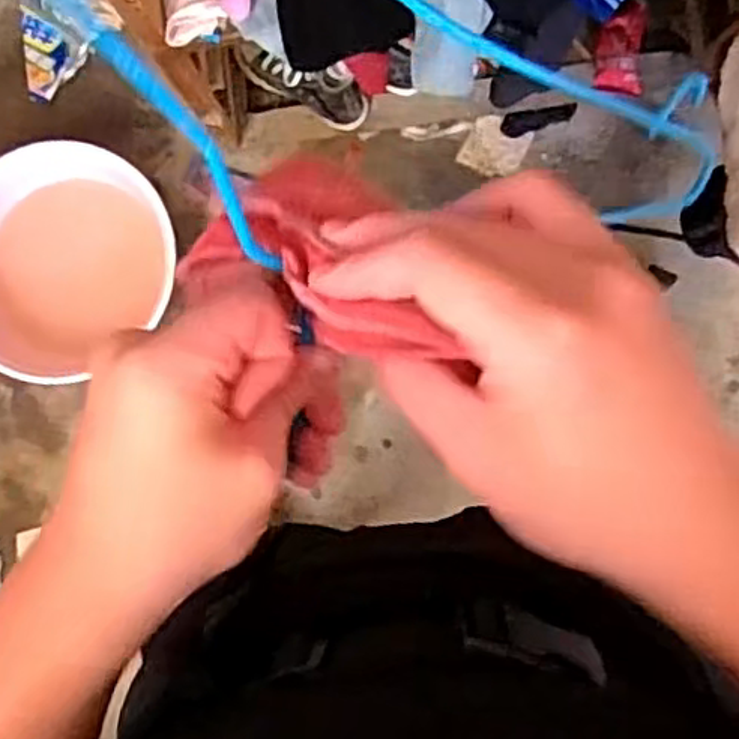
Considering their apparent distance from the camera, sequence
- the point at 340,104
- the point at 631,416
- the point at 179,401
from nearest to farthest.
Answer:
the point at 631,416, the point at 179,401, the point at 340,104

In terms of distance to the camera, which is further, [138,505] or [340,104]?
[340,104]

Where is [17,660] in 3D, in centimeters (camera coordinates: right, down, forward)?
(-12.3, 10.1, 31.5)

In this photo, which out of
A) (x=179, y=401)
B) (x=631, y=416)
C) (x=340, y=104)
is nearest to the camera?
(x=631, y=416)

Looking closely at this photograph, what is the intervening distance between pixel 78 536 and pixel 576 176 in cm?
125.8

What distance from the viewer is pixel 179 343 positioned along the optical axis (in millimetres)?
304

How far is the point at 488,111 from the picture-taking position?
139.7 centimetres

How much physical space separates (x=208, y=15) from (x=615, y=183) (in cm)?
73.7

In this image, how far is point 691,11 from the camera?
52.81 inches

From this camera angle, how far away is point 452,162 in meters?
1.461

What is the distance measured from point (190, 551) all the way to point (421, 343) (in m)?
0.107

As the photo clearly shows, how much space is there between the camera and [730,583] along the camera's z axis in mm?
279

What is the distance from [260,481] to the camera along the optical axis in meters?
0.315

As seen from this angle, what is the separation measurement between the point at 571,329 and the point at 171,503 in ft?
0.468

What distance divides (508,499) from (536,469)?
14 millimetres

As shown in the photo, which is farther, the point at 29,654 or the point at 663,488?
the point at 29,654

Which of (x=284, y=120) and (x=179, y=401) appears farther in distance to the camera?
(x=284, y=120)

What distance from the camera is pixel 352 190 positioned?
371mm

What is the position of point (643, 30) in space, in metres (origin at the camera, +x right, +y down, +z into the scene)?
(0.405, -0.504, 1.366)

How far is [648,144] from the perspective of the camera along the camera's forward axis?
137.1cm

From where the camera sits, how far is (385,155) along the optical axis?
1.454 meters

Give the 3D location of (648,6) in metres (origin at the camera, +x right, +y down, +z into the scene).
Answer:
(0.410, -0.537, 1.358)

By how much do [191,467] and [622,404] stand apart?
13.9 centimetres
